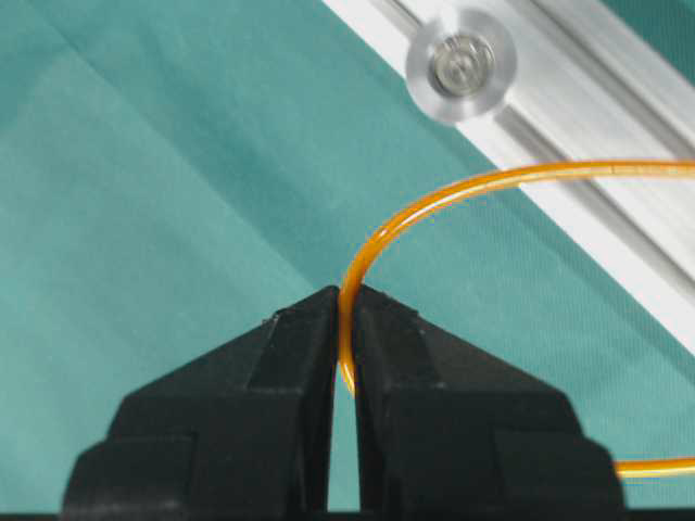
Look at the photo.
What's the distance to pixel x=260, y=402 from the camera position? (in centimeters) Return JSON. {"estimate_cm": 7.8}
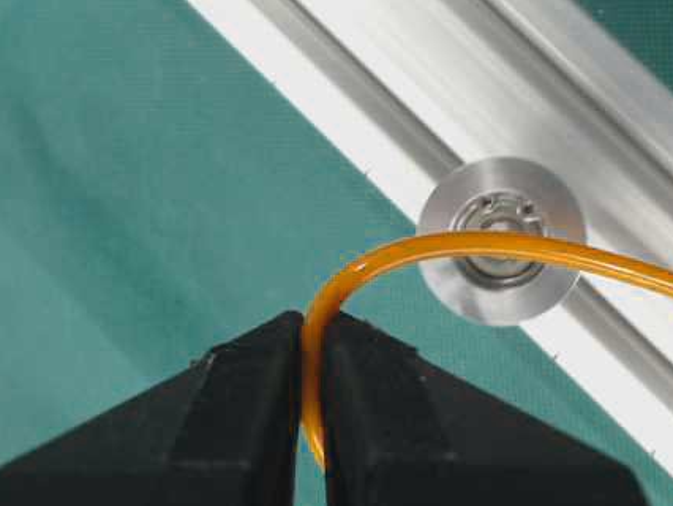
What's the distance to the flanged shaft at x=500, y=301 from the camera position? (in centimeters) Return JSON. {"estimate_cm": 19.3}
